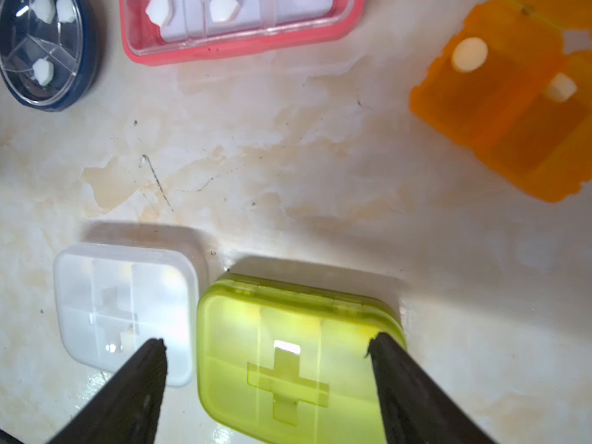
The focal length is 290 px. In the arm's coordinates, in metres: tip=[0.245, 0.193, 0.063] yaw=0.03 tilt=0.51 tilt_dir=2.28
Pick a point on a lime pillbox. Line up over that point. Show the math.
Lime pillbox: at (295, 356)
Going straight down, the gripper lands at: (299, 304)
Offset right in the picture ≈ -0.001 m
Offset up in the picture ≈ -0.022 m
Picture right, in the arm's axes = (cos(yaw), sin(yaw)) = (cos(0.03), sin(0.03)) = (1.000, 0.030)
Picture up, in the arm's axes = (-sin(yaw), cos(yaw)) = (-0.030, 1.000)
Move = offset right * picture right + offset up * picture up = -0.001 * (1.000, 0.030) + (-0.022) * (-0.030, 1.000) = (0.000, -0.022) m
New position = tip + move = (0.245, 0.193) + (0.000, -0.022) = (0.245, 0.171) m
Length of the move = sqrt(0.000^2 + (-0.022)^2) = 0.022 m
Already lined up (within 0.02 m)? 0.022 >= 0.02, so no
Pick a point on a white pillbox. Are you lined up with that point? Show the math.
White pillbox: at (124, 303)
Going straight down, the gripper lands at: (299, 304)
Offset right in the picture ≈ -0.098 m
Offset up in the picture ≈ -0.013 m
Picture right, in the arm's axes = (cos(yaw), sin(yaw)) = (cos(0.03), sin(0.03)) = (1.000, 0.030)
Picture up, in the arm's axes = (-sin(yaw), cos(yaw)) = (-0.030, 1.000)
Move = offset right * picture right + offset up * picture up = -0.098 * (1.000, 0.030) + (-0.013) * (-0.030, 1.000) = (-0.098, -0.016) m
New position = tip + move = (0.245, 0.193) + (-0.098, -0.016) = (0.147, 0.177) m
Length of the move = sqrt((-0.098)^2 + (-0.016)^2) = 0.099 m
Lined up (within 0.02 m)? 0.099 >= 0.02, so no
